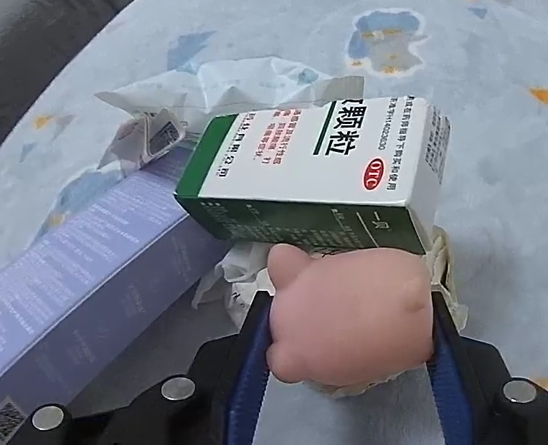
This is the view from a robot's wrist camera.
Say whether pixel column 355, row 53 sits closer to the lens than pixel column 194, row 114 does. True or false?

false

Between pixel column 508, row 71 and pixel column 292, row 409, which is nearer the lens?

pixel column 292, row 409

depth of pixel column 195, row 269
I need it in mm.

165

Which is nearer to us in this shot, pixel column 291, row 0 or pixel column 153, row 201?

pixel column 153, row 201

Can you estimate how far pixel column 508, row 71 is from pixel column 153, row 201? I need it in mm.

216

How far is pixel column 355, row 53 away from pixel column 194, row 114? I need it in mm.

140

